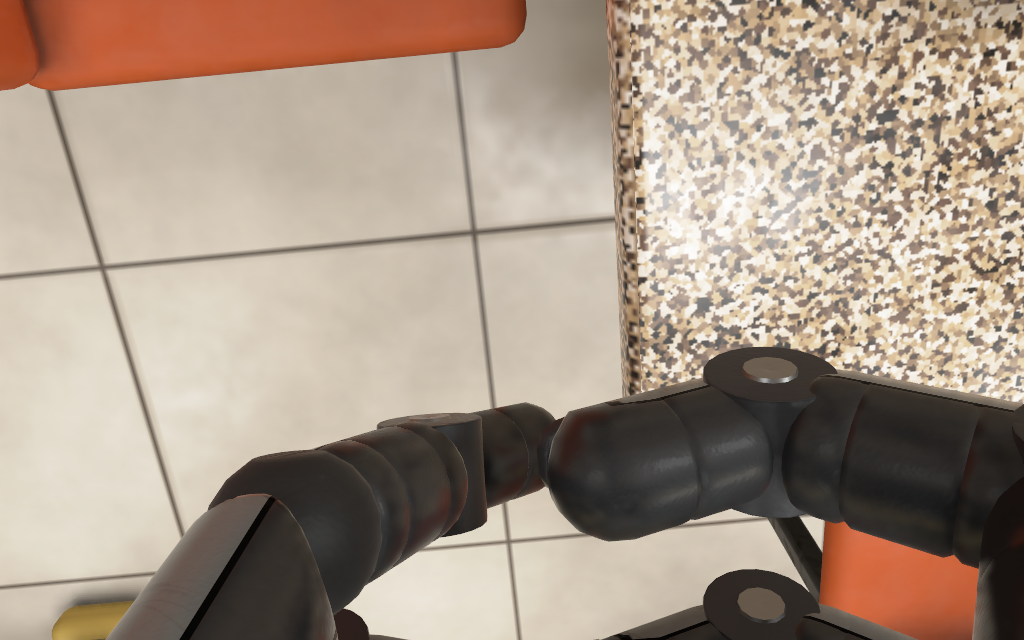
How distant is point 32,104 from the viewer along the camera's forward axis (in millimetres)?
1104

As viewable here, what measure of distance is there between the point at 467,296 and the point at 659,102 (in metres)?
0.84

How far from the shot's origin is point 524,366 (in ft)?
4.18

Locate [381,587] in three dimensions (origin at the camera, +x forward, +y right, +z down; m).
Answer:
(1.434, -0.251, 0.515)

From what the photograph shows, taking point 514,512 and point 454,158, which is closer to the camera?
point 454,158

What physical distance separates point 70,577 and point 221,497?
1.62 meters

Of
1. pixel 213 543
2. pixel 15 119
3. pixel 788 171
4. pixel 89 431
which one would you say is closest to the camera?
pixel 213 543

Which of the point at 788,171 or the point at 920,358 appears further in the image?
the point at 920,358

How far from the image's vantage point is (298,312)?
1230mm

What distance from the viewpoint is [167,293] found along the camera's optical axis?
1.21m

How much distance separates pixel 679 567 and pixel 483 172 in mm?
842

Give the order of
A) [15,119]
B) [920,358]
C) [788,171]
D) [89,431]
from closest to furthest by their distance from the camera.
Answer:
1. [788,171]
2. [920,358]
3. [15,119]
4. [89,431]

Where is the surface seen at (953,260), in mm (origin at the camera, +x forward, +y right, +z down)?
(445, 264, -36)

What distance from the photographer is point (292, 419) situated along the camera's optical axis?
130.0 cm

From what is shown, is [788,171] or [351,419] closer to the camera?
[788,171]

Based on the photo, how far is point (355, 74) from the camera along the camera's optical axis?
3.608 feet

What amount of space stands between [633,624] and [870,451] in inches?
60.39

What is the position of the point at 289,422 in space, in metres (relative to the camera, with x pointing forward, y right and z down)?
(1.302, -0.389, 0.179)

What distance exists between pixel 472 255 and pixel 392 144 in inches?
8.37

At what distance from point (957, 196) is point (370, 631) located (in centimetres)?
135.8

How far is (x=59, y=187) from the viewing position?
1.15 metres

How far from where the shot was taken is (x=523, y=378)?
1283 millimetres

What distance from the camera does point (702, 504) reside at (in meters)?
0.09
